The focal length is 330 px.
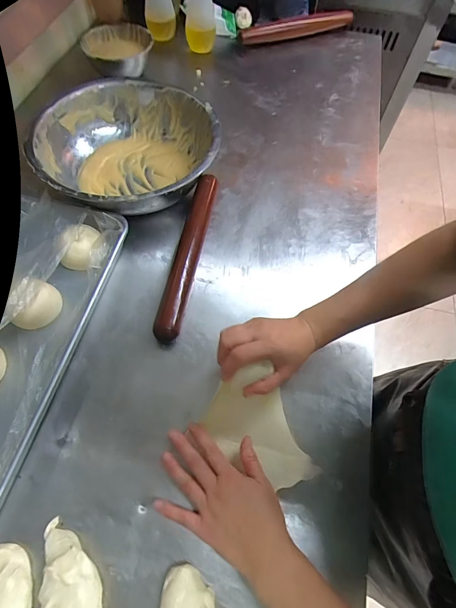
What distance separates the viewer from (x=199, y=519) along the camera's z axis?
365mm

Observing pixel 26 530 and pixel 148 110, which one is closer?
pixel 26 530

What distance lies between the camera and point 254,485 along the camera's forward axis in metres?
0.373

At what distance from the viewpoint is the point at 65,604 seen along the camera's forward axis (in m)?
0.330

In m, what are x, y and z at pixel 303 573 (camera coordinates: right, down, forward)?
(0.069, 0.244, 0.299)

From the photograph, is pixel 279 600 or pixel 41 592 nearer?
pixel 279 600

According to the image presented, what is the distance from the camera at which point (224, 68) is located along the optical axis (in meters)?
0.888

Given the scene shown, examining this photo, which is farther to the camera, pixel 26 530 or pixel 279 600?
pixel 26 530

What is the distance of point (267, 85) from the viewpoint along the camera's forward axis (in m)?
0.827

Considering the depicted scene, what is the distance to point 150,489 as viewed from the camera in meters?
0.401

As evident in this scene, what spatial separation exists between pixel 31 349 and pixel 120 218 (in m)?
0.240

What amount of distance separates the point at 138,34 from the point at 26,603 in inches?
44.13

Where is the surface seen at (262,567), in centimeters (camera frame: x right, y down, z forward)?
(3.2, 24.5, 30.8)

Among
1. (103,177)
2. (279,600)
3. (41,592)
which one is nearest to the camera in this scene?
(279,600)

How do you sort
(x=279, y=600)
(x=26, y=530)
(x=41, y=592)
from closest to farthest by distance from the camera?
1. (x=279, y=600)
2. (x=41, y=592)
3. (x=26, y=530)

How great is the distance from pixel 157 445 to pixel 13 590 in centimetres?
19.0

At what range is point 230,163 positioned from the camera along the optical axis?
683 millimetres

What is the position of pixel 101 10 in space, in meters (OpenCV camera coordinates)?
(-0.389, -0.899, 1.012)

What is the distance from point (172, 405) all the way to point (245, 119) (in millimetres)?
644

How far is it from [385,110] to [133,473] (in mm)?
1408

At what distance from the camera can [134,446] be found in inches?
16.70

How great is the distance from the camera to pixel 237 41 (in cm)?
94.0

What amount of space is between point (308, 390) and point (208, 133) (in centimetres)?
48.0
